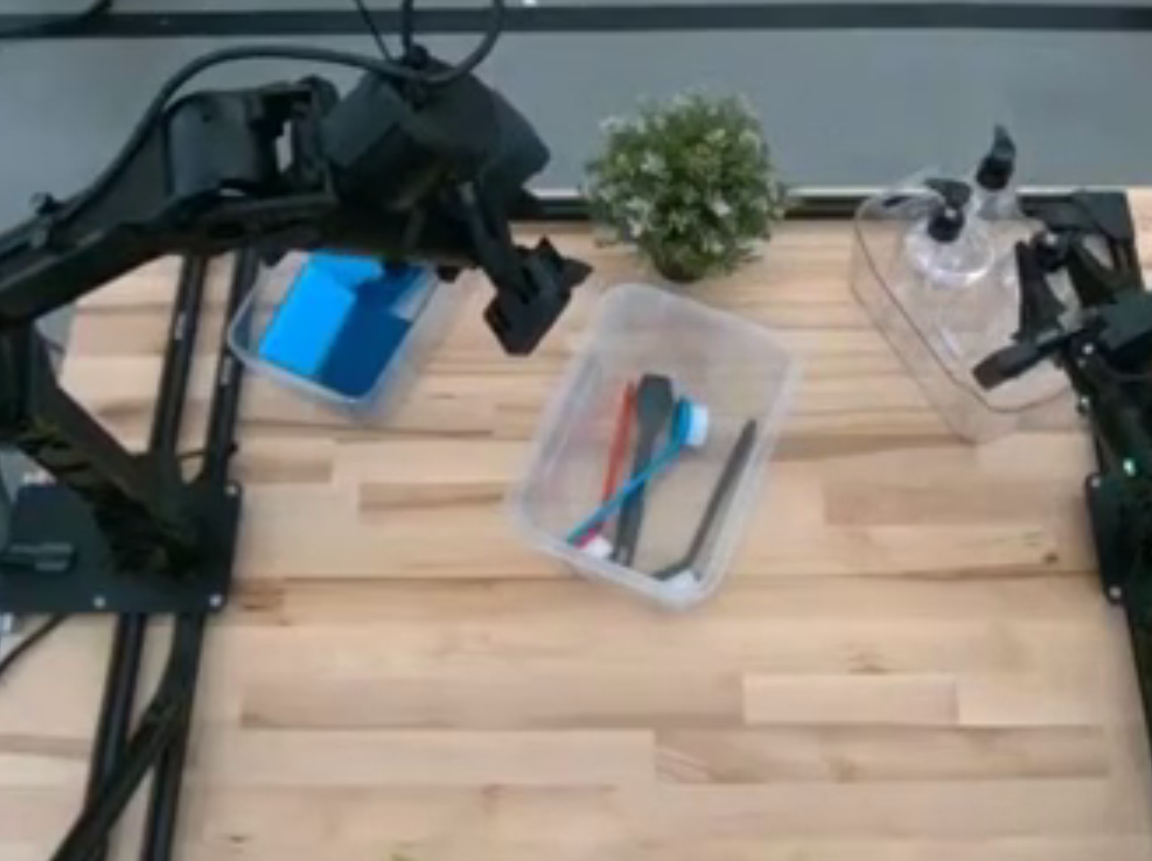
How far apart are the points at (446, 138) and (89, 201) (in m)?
0.198
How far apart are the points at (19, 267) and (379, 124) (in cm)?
21.5
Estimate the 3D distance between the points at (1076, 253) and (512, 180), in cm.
47.8
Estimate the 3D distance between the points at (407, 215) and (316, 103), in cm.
7.9
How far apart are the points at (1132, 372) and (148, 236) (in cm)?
68.3
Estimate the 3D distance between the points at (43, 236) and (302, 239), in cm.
13.5
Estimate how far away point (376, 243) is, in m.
0.624
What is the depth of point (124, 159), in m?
0.577
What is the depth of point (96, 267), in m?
0.596
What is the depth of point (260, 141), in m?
0.569
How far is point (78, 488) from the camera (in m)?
0.835
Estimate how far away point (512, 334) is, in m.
0.655
